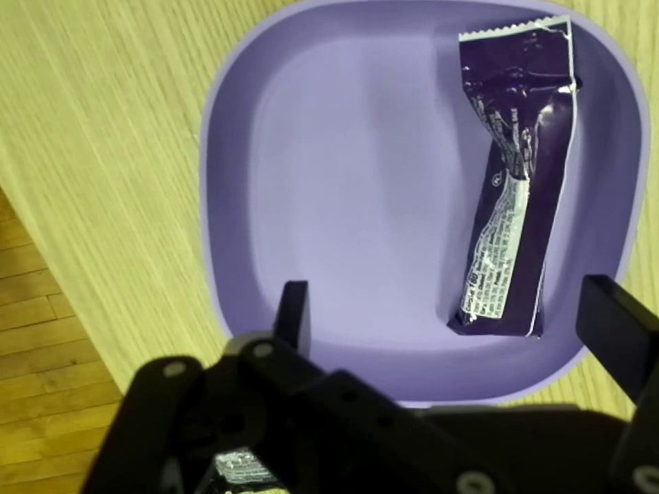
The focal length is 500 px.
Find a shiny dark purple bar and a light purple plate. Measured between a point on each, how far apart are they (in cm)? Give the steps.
Shiny dark purple bar: pixel (518, 73), depth ~ 19.1 cm
Light purple plate: pixel (347, 138), depth ~ 23.0 cm
Offset across the image ~ 6.8 cm
Depth offset = 23.0 - 19.1 = 3.9 cm
Distance = sqrt(offset across the image**2 + depth offset**2) = sqrt(6.8**2 + 3.9**2) = 7.8 cm
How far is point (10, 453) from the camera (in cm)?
126.5
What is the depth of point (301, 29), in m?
0.200
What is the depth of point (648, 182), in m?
0.236
